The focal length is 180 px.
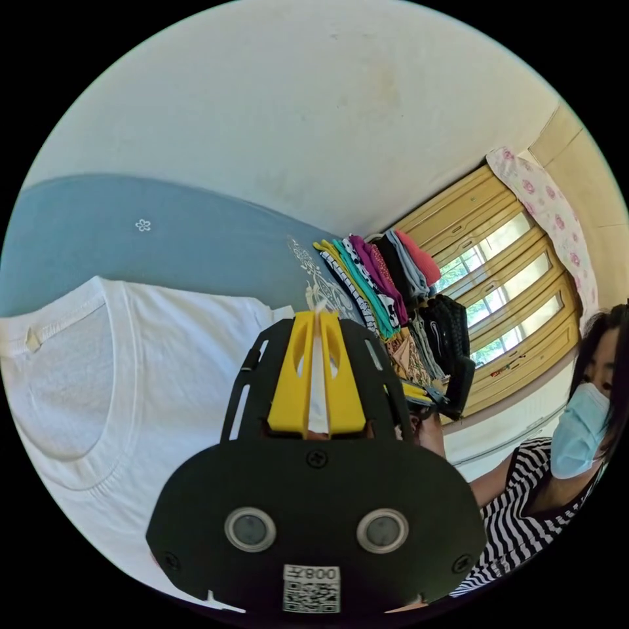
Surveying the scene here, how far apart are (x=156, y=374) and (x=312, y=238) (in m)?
0.627

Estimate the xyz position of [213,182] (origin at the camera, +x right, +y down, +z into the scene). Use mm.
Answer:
(-224, -298, 293)

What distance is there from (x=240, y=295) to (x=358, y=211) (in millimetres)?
826

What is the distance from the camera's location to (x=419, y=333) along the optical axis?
0.891 metres

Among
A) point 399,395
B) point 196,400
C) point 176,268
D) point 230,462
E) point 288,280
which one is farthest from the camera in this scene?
point 288,280

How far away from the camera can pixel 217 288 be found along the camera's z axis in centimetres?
21.9

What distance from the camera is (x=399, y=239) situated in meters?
0.874

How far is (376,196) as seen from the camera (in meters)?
0.749

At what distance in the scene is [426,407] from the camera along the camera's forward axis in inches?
8.54

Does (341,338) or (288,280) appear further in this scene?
(288,280)

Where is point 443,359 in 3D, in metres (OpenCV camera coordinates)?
(0.708, 0.216, 0.870)

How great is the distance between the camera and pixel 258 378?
7.7 centimetres

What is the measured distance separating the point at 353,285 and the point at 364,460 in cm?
55.8

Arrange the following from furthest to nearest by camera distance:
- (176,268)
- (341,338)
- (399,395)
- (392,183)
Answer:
(392,183)
(176,268)
(341,338)
(399,395)

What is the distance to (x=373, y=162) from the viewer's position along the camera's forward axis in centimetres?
49.8

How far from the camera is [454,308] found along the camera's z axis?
0.800 meters

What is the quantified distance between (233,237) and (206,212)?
7.2cm

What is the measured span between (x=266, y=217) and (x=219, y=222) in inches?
7.37

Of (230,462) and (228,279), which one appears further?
(228,279)

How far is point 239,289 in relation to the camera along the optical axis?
0.827ft

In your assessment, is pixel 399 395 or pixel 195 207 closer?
pixel 399 395

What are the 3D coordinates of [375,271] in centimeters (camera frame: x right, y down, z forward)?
(18.1, -15.3, 54.6)

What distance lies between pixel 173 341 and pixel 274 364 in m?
0.129
